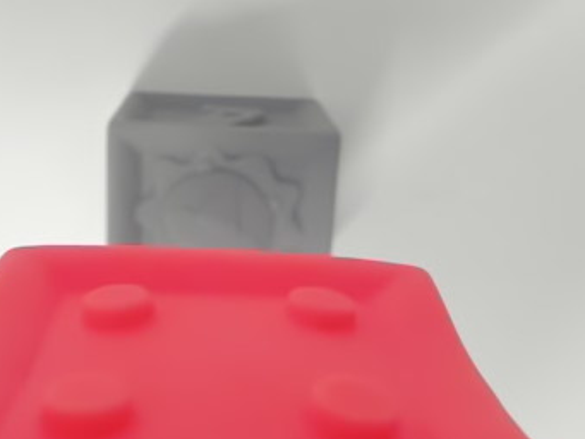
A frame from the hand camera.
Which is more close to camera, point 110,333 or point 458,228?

point 110,333

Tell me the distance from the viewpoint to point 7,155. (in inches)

9.8

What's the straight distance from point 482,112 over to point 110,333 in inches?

7.5

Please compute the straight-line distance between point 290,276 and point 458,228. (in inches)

6.8

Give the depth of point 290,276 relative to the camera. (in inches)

4.0

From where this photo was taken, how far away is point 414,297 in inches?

4.0

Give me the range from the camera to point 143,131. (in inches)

7.9

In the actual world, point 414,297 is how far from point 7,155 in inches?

7.1

